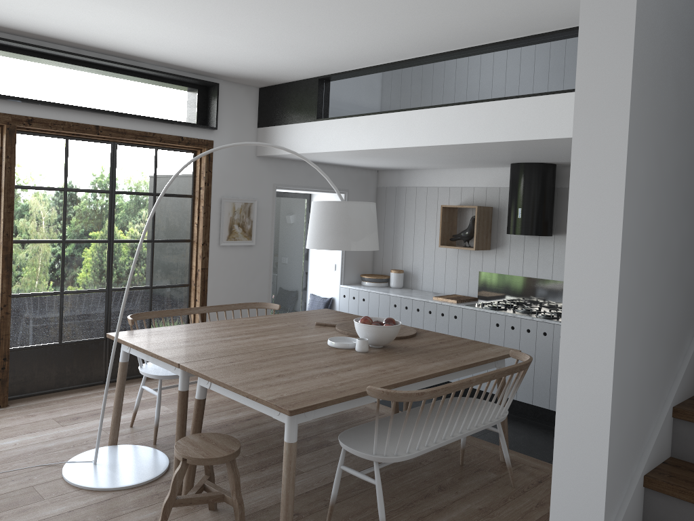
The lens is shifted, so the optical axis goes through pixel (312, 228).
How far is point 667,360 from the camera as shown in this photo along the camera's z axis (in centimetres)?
225

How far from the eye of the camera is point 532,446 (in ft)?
15.3

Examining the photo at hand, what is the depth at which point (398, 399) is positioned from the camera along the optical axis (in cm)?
276

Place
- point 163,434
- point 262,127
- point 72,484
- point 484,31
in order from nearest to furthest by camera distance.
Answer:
point 72,484
point 484,31
point 163,434
point 262,127

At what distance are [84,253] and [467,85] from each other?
342 cm

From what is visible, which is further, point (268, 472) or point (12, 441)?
point (12, 441)

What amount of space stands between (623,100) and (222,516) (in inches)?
106

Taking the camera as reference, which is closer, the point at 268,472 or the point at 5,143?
the point at 268,472

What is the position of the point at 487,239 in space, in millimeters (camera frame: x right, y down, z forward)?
(1826, 119, 6241)

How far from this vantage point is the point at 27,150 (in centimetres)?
478

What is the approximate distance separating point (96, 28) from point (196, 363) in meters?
2.54

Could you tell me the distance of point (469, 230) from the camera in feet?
20.5

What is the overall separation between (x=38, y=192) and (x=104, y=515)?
2749mm

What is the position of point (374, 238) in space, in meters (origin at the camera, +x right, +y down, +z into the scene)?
(0.37, 0.06, 3.58)

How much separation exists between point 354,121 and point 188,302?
7.79ft

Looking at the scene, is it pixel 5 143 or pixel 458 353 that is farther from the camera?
pixel 5 143

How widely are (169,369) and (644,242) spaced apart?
2.58 meters

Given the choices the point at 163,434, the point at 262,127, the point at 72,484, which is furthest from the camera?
the point at 262,127

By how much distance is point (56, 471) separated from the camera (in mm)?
3572

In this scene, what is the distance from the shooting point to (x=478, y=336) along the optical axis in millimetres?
5741

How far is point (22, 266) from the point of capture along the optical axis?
15.7ft

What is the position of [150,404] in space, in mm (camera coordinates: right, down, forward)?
(-1305, 1421, 4832)

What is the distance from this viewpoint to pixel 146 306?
5.56 metres
